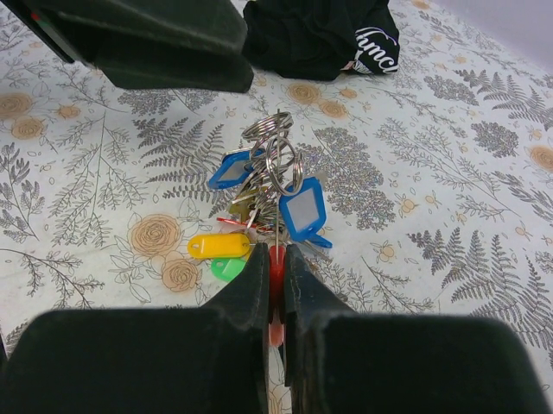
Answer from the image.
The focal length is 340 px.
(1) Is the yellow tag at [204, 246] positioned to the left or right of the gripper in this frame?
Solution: Left, no doubt.
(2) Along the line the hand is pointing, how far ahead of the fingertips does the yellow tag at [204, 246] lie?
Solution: I'd say 6.2 cm.
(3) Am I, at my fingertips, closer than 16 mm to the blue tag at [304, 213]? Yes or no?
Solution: no
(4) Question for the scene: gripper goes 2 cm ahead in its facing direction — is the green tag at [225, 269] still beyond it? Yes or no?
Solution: yes
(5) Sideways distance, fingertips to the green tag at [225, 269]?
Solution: Probably 4.0 cm left.
